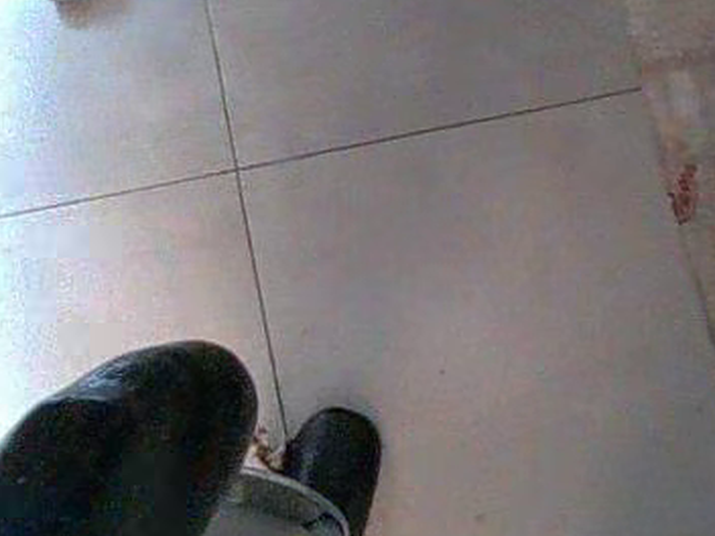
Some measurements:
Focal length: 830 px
is there a tiled floor here
Reply YES or NO. YES.
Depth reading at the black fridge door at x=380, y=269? This photo doesn't show any black fridge door.
depth from camera for the spot at x=492, y=216 ~660 mm.
